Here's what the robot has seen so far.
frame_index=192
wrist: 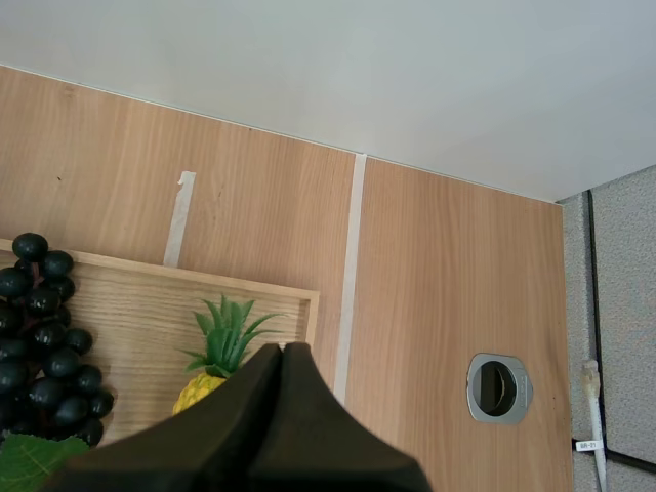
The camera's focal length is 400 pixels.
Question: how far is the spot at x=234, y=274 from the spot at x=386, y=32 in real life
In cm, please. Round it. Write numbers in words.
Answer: twenty-three centimetres

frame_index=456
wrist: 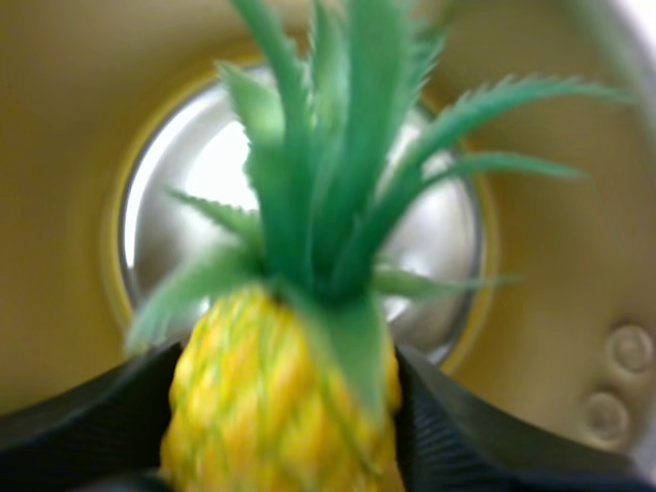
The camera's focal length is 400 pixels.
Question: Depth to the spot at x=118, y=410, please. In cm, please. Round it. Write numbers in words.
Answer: eight centimetres

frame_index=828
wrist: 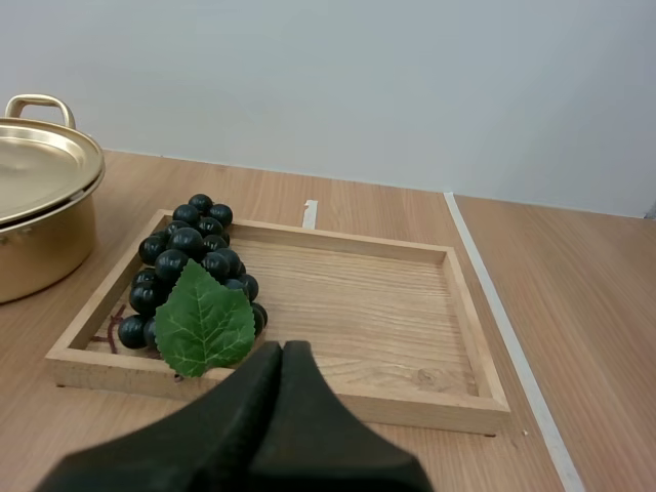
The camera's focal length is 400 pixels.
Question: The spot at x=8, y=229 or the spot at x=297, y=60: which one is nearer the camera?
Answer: the spot at x=8, y=229

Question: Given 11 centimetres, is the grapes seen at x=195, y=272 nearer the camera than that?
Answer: no

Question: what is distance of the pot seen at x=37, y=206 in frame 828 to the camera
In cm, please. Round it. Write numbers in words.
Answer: twenty-four centimetres

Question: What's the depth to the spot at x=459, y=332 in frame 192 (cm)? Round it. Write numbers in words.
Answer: forty-one centimetres

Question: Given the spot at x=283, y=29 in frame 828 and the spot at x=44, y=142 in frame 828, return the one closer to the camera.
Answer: the spot at x=44, y=142 in frame 828

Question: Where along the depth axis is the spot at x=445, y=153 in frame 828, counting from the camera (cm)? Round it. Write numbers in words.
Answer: forty-six centimetres

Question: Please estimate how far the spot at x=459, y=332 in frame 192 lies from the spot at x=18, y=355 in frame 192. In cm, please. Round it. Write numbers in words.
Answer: thirty-seven centimetres

